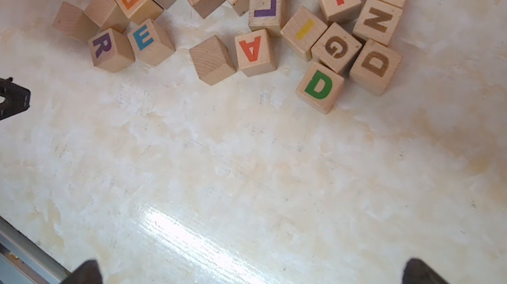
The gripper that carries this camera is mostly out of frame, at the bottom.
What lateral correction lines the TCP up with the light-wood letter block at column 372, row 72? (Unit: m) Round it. 0.10 metres to the right or so.
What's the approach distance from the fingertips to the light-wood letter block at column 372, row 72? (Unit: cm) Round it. Something like 17 centimetres.
